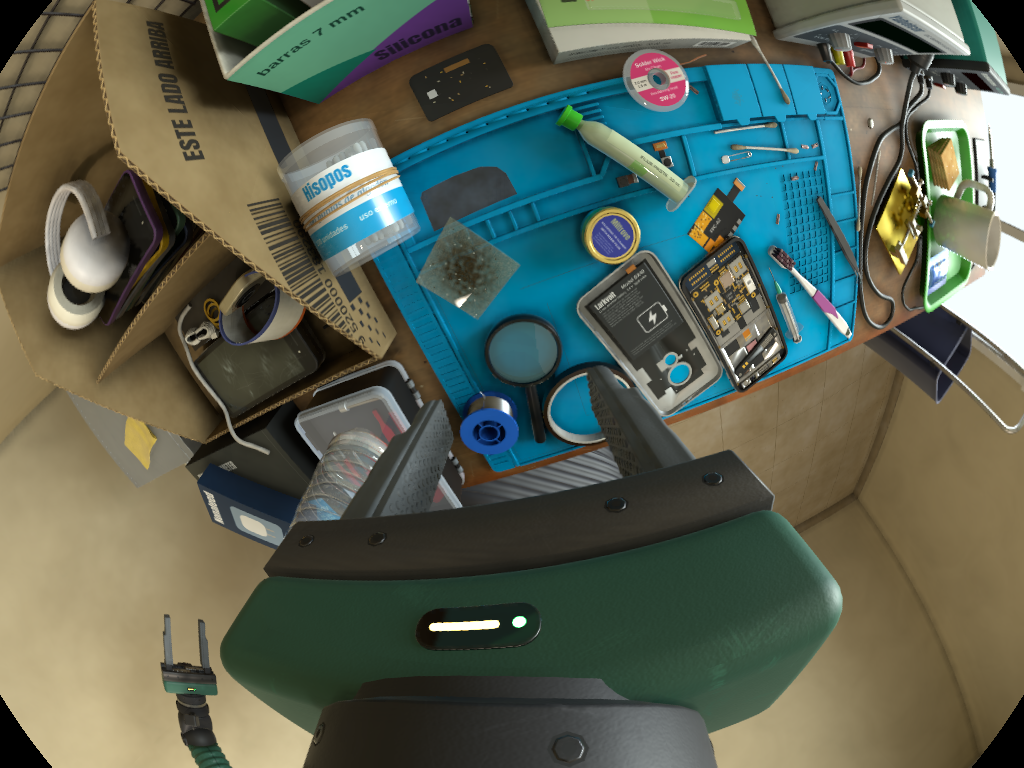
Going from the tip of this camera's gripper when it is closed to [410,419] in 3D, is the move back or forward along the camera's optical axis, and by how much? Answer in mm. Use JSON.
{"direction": "forward", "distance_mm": 103}

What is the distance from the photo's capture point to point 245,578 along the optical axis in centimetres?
115.5

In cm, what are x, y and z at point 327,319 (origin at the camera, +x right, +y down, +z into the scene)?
(-11.1, -3.9, 19.5)

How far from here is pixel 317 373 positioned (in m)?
0.28

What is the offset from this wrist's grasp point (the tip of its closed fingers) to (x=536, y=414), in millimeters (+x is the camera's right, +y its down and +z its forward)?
(19, 16, 131)

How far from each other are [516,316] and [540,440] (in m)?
0.12

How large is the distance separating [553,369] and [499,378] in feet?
0.15

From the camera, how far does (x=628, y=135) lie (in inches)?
8.02

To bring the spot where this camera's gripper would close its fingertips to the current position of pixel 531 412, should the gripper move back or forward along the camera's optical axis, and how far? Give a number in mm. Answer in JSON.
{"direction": "forward", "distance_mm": 131}

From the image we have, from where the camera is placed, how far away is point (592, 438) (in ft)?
1.11

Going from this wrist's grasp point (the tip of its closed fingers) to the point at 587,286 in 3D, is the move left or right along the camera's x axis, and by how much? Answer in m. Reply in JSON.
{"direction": "right", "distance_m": 0.055}

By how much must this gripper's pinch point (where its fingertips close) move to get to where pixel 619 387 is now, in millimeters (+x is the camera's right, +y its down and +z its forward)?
(42, -9, -40)

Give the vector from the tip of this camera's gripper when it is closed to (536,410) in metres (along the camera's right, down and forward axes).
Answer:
(0.019, 0.012, 0.129)

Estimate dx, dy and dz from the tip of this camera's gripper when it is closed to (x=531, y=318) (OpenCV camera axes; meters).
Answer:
(0.012, -0.060, 0.083)

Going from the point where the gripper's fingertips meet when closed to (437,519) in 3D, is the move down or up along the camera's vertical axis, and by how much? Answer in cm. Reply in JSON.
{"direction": "down", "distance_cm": 1.8}

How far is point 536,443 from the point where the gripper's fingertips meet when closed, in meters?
0.17

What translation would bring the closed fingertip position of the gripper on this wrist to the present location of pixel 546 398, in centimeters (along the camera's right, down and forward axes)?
(2.7, 0.1, 12.2)

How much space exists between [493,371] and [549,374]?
46mm

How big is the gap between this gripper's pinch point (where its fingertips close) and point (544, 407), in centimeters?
13.0

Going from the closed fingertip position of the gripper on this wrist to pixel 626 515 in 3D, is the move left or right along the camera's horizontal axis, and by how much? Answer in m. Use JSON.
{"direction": "right", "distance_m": 0.018}
